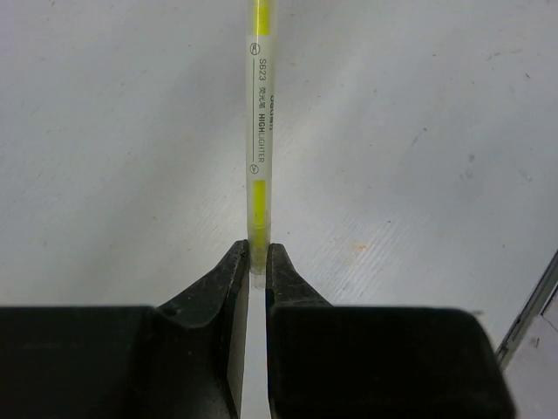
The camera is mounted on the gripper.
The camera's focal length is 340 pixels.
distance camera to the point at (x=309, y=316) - 3.4 cm
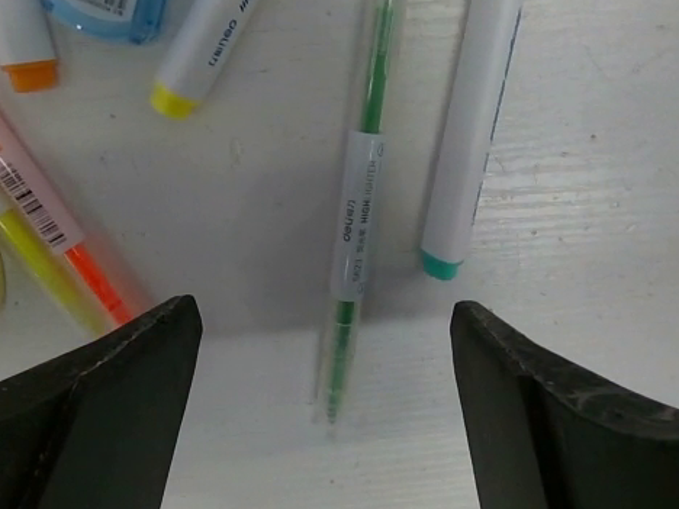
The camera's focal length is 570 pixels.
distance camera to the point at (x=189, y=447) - 19.4 cm
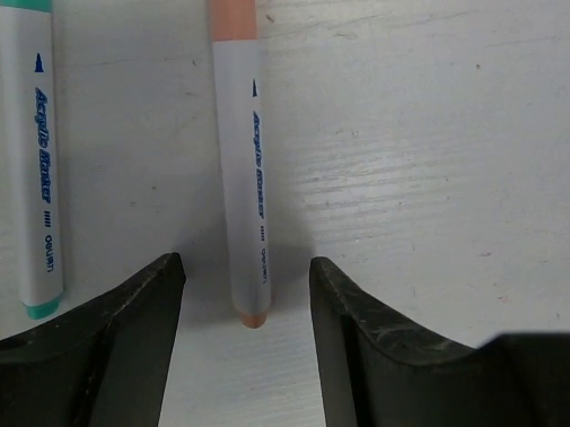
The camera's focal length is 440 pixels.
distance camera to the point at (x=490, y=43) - 14.1 cm
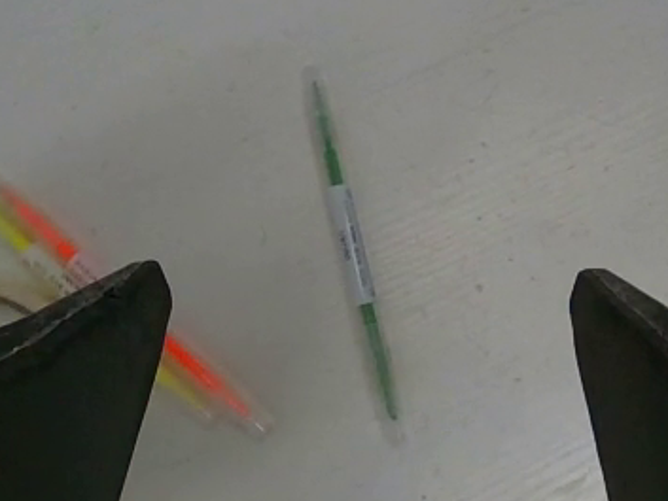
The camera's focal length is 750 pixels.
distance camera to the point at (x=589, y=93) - 29.9 cm
